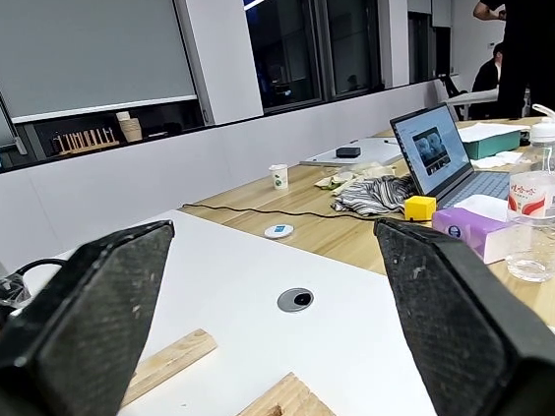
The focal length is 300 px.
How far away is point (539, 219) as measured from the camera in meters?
0.415

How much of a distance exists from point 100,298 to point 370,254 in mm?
591

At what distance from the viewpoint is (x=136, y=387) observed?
353 mm

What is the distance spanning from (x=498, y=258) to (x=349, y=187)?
448 millimetres

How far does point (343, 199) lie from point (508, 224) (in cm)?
43.0

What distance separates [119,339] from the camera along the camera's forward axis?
2.62 inches

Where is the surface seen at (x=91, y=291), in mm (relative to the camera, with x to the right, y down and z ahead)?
(-37, 17, 58)

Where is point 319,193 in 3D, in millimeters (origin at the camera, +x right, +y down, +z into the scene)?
(144, -51, 1034)

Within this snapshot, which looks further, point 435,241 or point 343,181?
point 343,181

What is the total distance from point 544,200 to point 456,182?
467mm

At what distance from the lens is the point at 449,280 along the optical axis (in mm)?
63

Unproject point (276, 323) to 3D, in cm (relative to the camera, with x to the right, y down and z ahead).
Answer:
(-0.2, 17.1, 43.7)

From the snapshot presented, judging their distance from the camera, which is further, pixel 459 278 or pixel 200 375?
pixel 200 375

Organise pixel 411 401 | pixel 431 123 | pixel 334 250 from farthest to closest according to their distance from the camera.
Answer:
1. pixel 431 123
2. pixel 334 250
3. pixel 411 401

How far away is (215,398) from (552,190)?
49.8 cm

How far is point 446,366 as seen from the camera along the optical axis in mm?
64

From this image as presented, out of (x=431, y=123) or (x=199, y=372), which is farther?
(x=431, y=123)

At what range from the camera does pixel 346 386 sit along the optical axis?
0.323 meters

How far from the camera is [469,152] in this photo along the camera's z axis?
3.416ft

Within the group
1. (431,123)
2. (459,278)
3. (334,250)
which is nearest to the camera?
(459,278)

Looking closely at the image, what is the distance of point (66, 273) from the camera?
2.39 inches

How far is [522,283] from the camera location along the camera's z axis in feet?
1.483

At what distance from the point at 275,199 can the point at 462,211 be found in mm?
615
